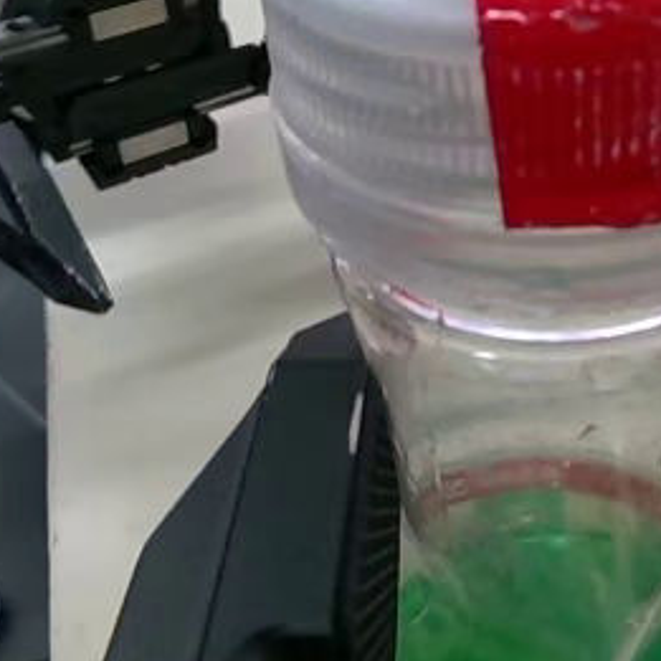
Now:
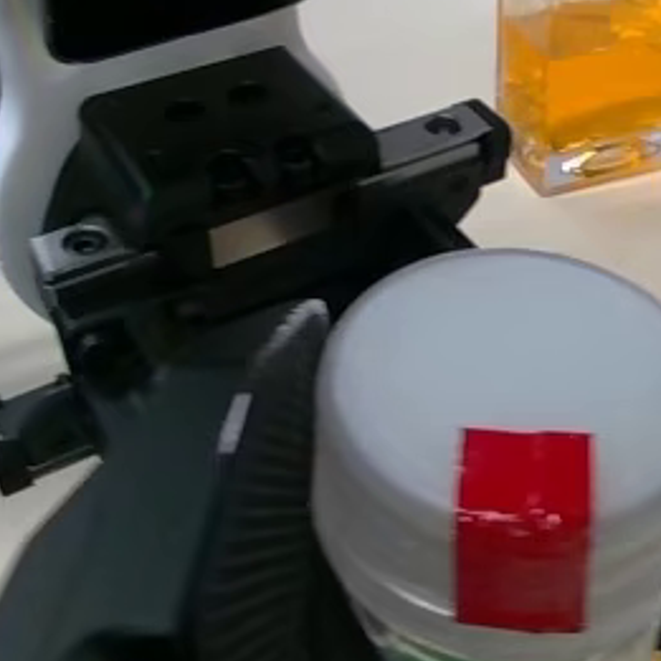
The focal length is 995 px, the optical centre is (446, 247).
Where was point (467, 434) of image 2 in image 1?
moved
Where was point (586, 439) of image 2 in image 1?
moved
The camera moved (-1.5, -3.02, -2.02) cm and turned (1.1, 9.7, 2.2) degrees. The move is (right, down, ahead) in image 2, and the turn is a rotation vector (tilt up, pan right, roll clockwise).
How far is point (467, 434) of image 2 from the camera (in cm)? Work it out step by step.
In image 1: it moved, so can't triangulate
Depth ≈ 8.4 cm
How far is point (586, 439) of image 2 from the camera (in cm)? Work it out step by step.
In image 1: it moved, so can't triangulate
Depth ≈ 8.2 cm
